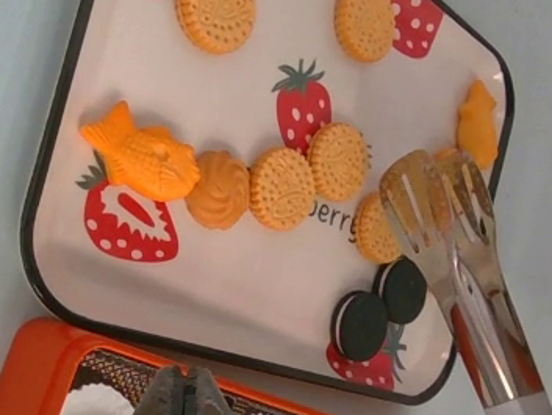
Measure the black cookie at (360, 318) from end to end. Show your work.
Physical size ≈ 4.5 cm
Edge pixels: (360, 292), (360, 360)
Size in the image = 360 - 292 = 68 px
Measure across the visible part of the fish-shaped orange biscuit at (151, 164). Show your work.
Physical size ≈ 5.8 cm
Edge pixels: (91, 125), (191, 190)
Size in the image = √((191 - 91)² + (190 - 125)²) = 119 px
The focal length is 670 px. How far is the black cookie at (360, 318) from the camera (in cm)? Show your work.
Depth = focal length · physical size / size in the image = 670 · 4.5 / 68 = 44.3 cm
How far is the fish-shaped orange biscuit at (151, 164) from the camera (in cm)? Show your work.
Depth = focal length · physical size / size in the image = 670 · 5.8 / 119 = 32.7 cm
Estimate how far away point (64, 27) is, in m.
0.308
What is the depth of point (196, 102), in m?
0.355
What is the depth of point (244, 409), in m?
0.370
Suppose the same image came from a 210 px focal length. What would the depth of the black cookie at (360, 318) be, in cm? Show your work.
Depth = focal length · physical size / size in the image = 210 · 4.5 / 68 = 13.9 cm
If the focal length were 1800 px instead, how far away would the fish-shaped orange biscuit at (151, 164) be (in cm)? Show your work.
Depth = focal length · physical size / size in the image = 1800 · 5.8 / 119 = 87.7 cm
